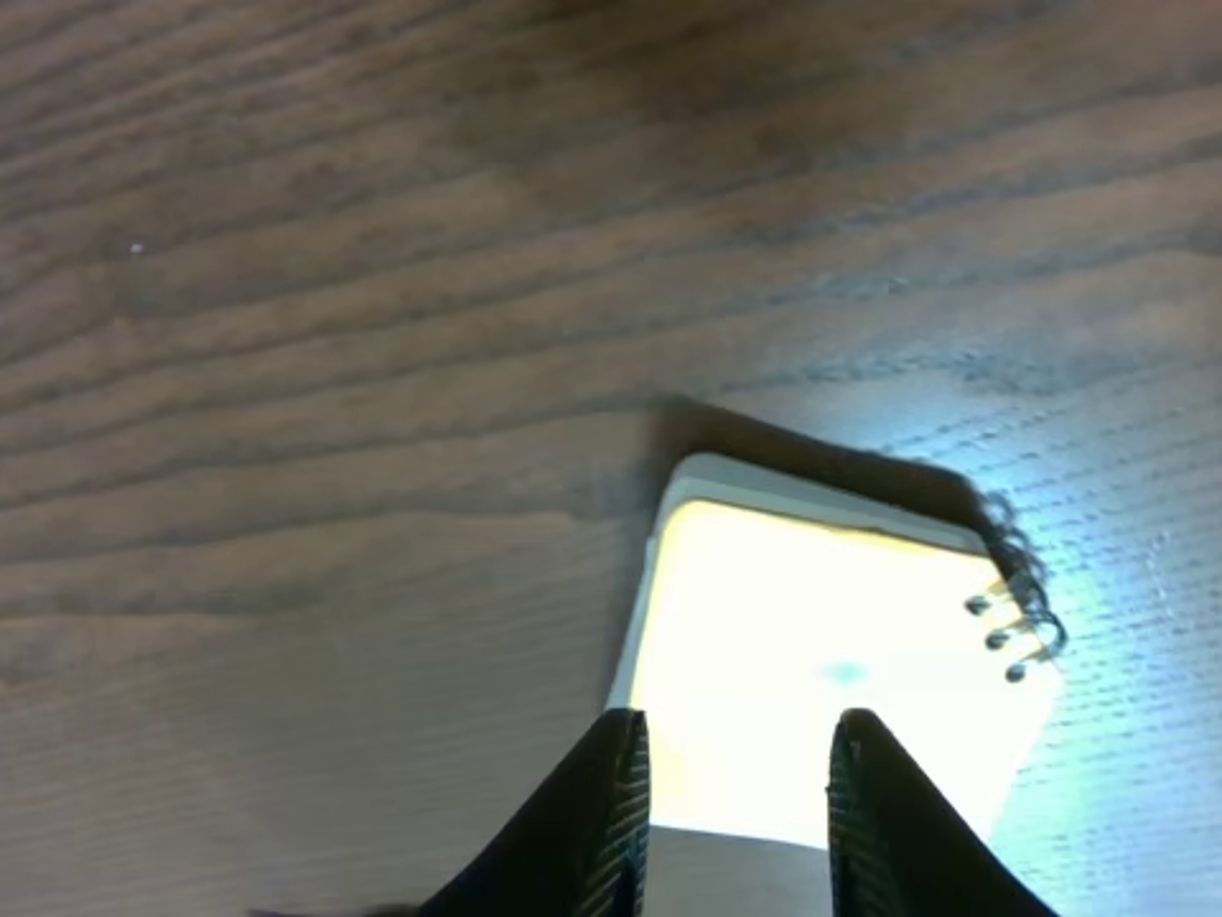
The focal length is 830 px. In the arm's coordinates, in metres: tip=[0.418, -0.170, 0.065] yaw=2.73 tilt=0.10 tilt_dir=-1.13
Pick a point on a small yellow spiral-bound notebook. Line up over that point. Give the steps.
Small yellow spiral-bound notebook: pixel (823, 607)
Going straight down, the gripper lands at: (751, 531)
Error right in the picture: about 0.014 m
Error up in the picture: about -0.015 m
Picture right, in the arm's axes = (cos(yaw), sin(yaw)) = (cos(2.73), sin(2.73)) = (-0.916, 0.400)
Picture up, in the arm's axes = (-sin(yaw), cos(yaw)) = (-0.400, -0.916)
Move = error right * picture right + error up * picture up = 0.014 * (-0.916, 0.400) + (-0.015) * (-0.400, -0.916) = (-0.007, 0.019) m
Target = tip + move = (0.418, -0.170) + (-0.007, 0.019) = (0.411, -0.151) m
Length of the move = sqrt((-0.007)^2 + 0.019^2) = 0.02025 m
Lined up already (within 0.02 m)? 0.02025 >= 0.02, so no
